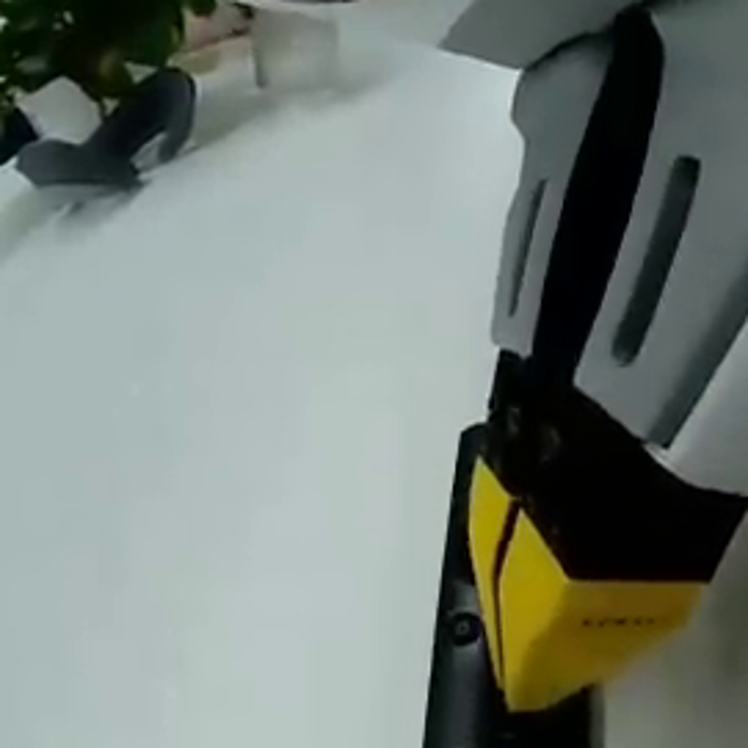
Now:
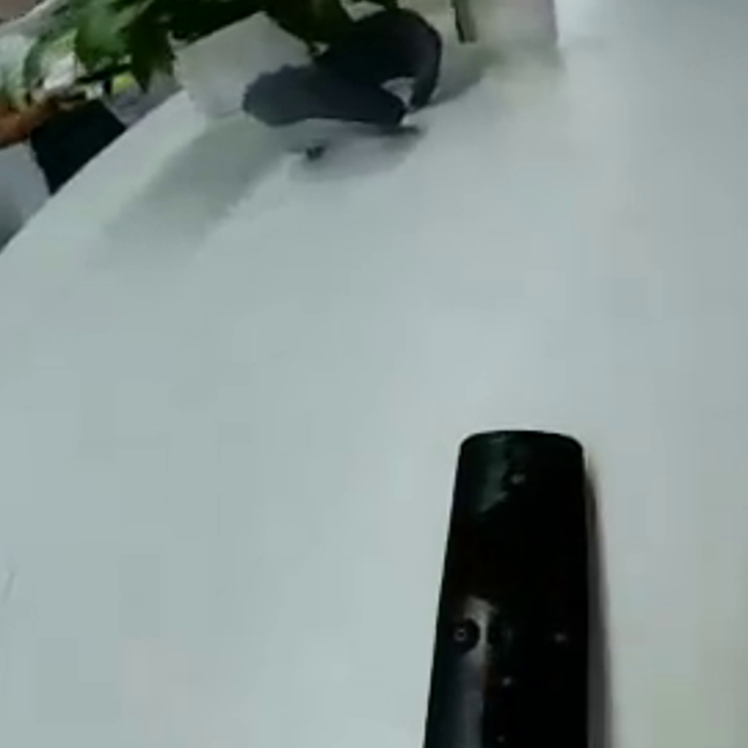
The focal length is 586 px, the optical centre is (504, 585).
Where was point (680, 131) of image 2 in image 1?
[318, 168]
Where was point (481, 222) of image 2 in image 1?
[93, 278]
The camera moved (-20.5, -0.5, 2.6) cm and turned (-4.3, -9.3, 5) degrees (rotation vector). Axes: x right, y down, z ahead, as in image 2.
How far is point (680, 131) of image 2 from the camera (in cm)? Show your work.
Match in image 1: (318, 168)
Lens distortion: too large to triangulate
Depth: about 26.6 cm
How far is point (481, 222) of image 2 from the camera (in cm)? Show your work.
Match in image 1: (93, 278)
Lens distortion: too large to triangulate
Depth: about 24.3 cm
